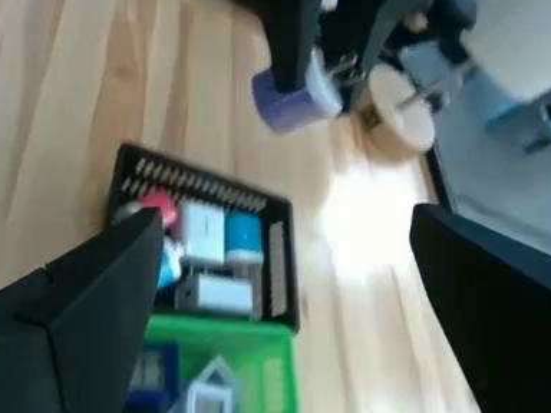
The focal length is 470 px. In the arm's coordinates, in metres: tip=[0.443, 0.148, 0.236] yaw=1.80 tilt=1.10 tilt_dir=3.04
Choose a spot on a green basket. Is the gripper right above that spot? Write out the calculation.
Green basket: pixel (253, 346)
Going straight down, the gripper lands at: (47, 394)
Offset right in the picture ~ 0.128 m
Offset up in the picture ~ 0.041 m
Picture right, in the arm's axes = (cos(yaw), sin(yaw)) = (cos(1.80), sin(1.80)) = (-0.227, 0.974)
Picture up, in the arm's axes = (-sin(yaw), cos(yaw)) = (-0.974, -0.227)
Move = offset right * picture right + offset up * picture up = 0.128 * (-0.227, 0.974) + 0.041 * (-0.974, -0.227) = (-0.069, 0.115) m
Target = tip + move = (0.443, 0.148) + (-0.069, 0.115) = (0.374, 0.263) m
Length of the move = sqrt((-0.069)**2 + 0.115**2) = 0.134 m
Lined up (within 0.02 m)? 0.134 >= 0.02, so no
